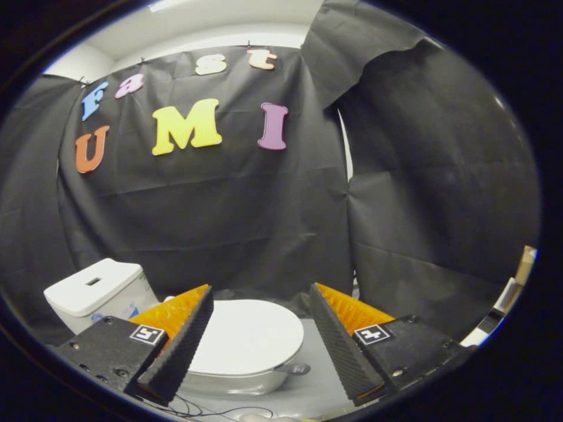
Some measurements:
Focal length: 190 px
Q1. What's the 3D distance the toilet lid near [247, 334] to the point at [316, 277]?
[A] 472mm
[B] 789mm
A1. B

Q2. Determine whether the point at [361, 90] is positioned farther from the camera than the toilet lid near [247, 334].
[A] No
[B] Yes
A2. B

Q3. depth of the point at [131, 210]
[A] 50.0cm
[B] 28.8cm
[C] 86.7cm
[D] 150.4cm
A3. C

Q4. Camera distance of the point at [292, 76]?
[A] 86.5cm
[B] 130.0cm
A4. A

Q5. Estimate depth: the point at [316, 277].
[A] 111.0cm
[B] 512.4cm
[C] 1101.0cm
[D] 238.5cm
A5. A

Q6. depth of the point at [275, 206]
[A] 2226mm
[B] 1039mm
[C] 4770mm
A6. B

